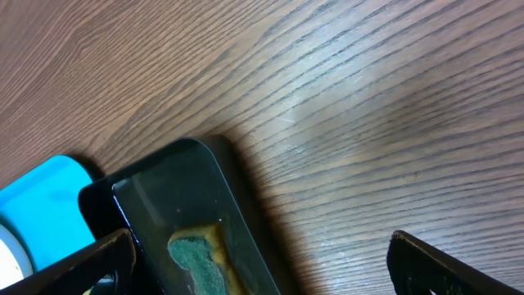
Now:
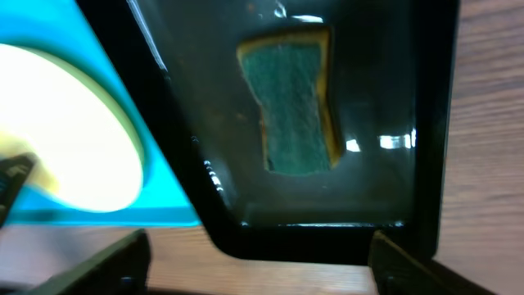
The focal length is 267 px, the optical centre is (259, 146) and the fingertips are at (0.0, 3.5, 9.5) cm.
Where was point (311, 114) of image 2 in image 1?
[215, 276]
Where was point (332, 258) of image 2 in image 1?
out of view
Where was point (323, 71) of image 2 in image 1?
[217, 248]
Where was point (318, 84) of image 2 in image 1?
[214, 257]
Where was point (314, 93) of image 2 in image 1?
[213, 263]
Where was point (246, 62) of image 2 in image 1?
[170, 247]
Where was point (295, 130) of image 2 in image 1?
[206, 289]
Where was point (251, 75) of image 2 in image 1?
[174, 255]
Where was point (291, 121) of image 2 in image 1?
[201, 283]
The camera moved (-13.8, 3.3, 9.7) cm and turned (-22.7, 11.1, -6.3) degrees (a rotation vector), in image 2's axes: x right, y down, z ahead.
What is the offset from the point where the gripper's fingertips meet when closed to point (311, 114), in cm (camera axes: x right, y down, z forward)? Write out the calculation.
Same point in image 1: (215, 276)
Lens distortion: small
Without the rotation = (215, 276) rotated by (22.7, -11.1, 6.3) degrees = (158, 157)
Disparity in x = 158 - 311 = -153 px
Pixels from centre = 158 - 259 = -101 px
Depth = (focal length * move right - pixels from centre * move ahead) / disparity = (267 * (-13.8) - (-101) * 9.7) / (-153) = (-3684.6 - (-979.7)) / (-153) = -2704.9 / (-153) = 17.7 cm
Right of the camera = (x - centre x) * depth / focal length = (311 - 259) * 17.7 / 267 = 3.4 cm
Down from the camera = (y - centre y) * depth / focal length = (114 - 146) * 17.7 / 267 = -2.1 cm
Offset = (right, down, depth) - fingertips = (3.4, -2.1, 17.7) - (0.0, 3.5, 9.5) = (3.4, -5.6, 8.2) cm
Would closing now pinch that exact spot? no
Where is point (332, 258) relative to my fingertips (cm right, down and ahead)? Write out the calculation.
Same point in image 1: out of view, so can't triangulate
Depth by eye ~ 24.5 cm
Right of the camera = (x - centre x) * depth / focal length = (332 - 259) * 24.5 / 267 = 6.7 cm
Down from the camera = (y - centre y) * depth / focal length = (258 - 146) * 24.5 / 267 = 10.3 cm
Offset = (right, down, depth) - fingertips = (6.7, 10.3, 24.5) - (0.0, 3.5, 9.5) = (6.7, 6.8, 15.0) cm
Would closing now pinch that exact spot? no
